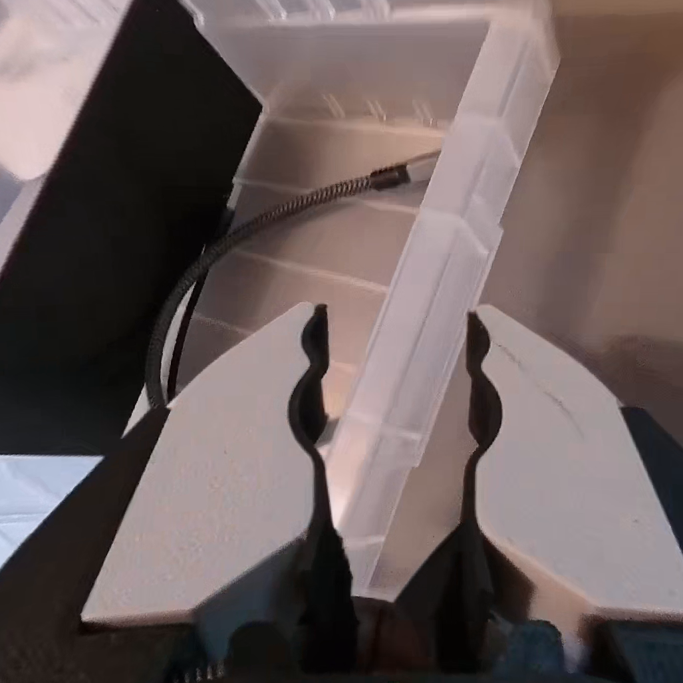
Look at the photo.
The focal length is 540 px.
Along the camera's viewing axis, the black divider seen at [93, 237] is 224 mm out.
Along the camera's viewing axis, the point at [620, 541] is 66 mm out.
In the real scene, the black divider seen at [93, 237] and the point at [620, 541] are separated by 216 mm, point to point.
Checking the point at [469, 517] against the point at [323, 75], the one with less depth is the point at [469, 517].
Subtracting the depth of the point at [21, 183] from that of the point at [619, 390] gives -218 mm.
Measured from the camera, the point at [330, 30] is 197 mm away.
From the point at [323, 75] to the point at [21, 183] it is 249 mm.
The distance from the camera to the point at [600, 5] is 197 mm.
